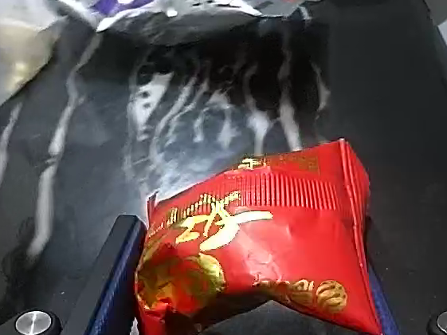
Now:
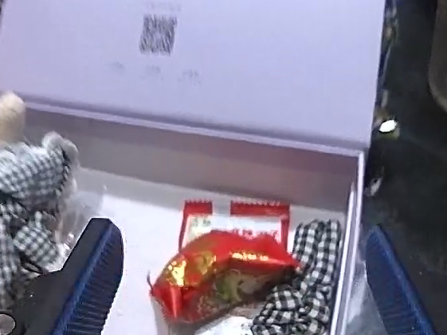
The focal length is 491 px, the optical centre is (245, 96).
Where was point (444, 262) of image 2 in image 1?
out of view
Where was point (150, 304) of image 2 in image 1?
out of view
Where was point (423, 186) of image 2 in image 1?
out of view
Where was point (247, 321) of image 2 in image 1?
out of view
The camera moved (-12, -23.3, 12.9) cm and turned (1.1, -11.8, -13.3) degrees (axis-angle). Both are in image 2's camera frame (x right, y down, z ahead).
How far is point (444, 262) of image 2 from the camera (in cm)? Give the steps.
In image 1: out of view, so can't triangulate
Depth by eye ~ 24.0 cm
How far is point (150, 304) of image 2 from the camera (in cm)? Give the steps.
In image 1: out of view, so can't triangulate
Depth by eye ~ 23.5 cm
